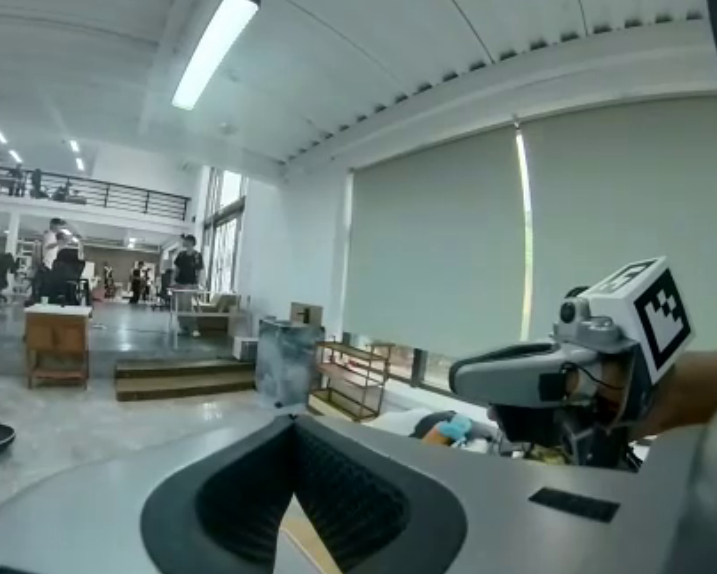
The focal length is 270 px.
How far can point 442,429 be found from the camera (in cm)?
153.6

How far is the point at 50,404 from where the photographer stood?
1.202 m

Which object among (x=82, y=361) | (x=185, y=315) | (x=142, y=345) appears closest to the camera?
(x=82, y=361)

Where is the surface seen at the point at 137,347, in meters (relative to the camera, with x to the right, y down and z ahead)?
(-2.631, 0.758, 2.506)

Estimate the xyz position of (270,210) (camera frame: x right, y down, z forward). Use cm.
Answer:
(-130.9, -118.8, 387.5)

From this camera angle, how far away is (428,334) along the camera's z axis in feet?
7.884

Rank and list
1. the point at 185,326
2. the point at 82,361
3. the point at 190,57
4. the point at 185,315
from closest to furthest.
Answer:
the point at 190,57, the point at 82,361, the point at 185,315, the point at 185,326

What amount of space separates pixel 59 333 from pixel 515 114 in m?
4.373

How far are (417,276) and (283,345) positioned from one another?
142.1 centimetres

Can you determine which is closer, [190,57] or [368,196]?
[190,57]

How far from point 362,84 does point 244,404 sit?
10.494 ft

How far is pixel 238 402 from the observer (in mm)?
2379

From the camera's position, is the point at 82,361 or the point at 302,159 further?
the point at 302,159

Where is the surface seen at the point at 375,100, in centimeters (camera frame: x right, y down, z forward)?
(23.3, -175.8, 231.3)

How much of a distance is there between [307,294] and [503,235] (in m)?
2.140

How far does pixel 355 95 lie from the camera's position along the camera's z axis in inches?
87.56

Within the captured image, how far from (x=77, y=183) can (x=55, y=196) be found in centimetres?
48.5

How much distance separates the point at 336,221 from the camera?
9.858ft

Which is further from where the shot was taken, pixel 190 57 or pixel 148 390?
pixel 148 390

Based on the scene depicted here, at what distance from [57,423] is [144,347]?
1600mm

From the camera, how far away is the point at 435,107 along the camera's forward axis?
2.105 m

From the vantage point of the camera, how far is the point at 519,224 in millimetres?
1967

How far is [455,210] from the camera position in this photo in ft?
7.539
